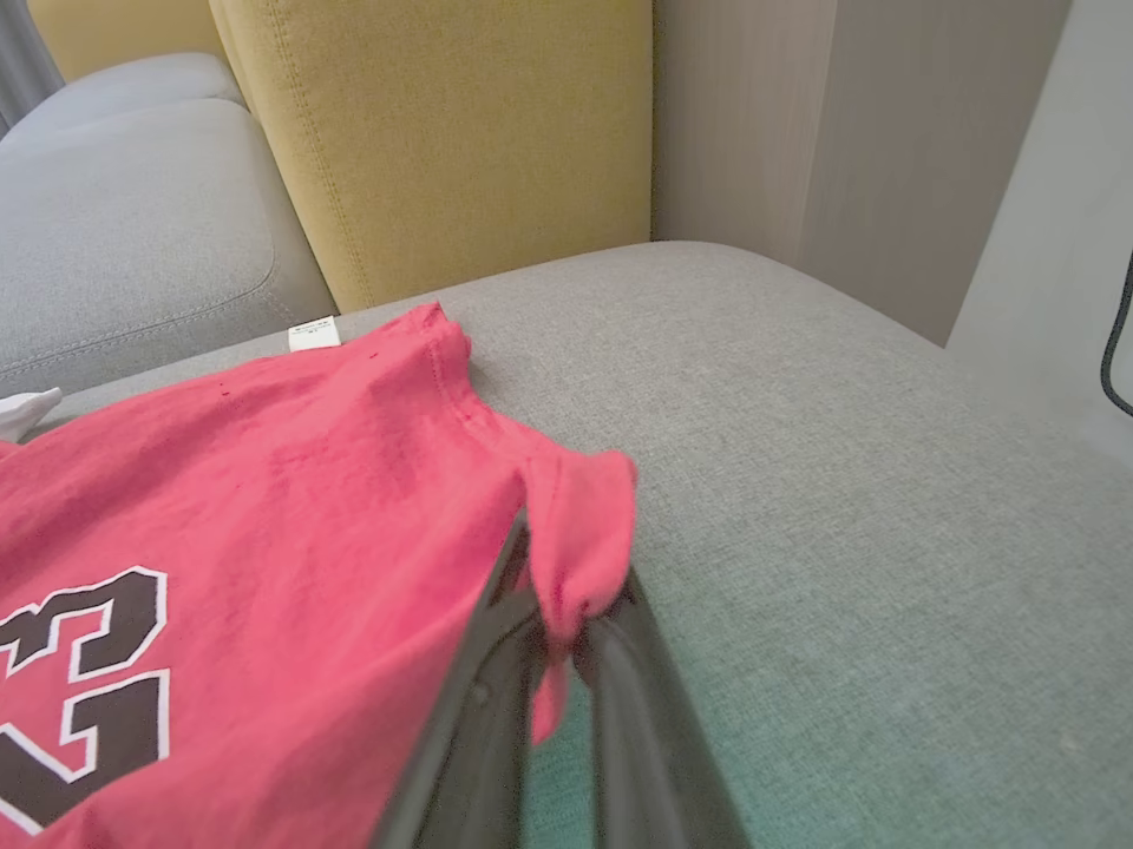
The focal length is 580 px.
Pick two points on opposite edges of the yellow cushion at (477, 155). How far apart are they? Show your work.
True size ≈ 31.1 cm
Endpoints: (275, 155), (649, 155)
Size in the image = 649 − 275 = 374 px
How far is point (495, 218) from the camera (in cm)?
48.7
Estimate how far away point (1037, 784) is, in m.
0.145
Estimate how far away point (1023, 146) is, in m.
0.485
